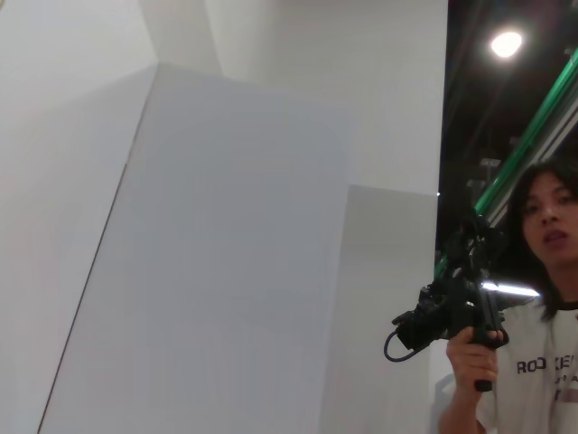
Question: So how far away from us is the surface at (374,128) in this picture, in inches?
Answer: about 86.1in

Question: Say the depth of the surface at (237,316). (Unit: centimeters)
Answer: about 86.6cm

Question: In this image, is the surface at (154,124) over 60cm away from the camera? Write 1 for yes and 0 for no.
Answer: 1

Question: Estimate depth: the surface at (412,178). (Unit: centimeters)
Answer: about 208.1cm

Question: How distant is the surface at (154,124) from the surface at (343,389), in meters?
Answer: about 1.127m

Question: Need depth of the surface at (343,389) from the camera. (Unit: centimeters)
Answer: about 176.4cm

